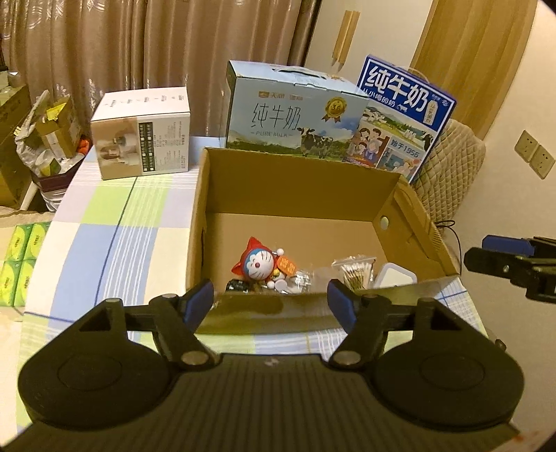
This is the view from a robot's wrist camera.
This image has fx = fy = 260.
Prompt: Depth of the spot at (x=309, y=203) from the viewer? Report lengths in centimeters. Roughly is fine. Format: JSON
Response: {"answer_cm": 43}

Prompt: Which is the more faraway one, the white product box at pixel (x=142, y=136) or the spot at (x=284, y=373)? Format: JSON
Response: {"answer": "white product box at pixel (x=142, y=136)"}

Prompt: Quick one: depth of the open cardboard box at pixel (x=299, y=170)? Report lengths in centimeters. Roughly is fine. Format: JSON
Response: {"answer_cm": 38}

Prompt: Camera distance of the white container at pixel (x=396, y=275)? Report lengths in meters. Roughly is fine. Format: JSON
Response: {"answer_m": 0.35}

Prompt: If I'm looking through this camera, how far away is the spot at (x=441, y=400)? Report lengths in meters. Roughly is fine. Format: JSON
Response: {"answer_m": 0.04}

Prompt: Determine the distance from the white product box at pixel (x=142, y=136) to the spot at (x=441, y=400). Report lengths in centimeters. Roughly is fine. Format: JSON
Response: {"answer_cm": 47}

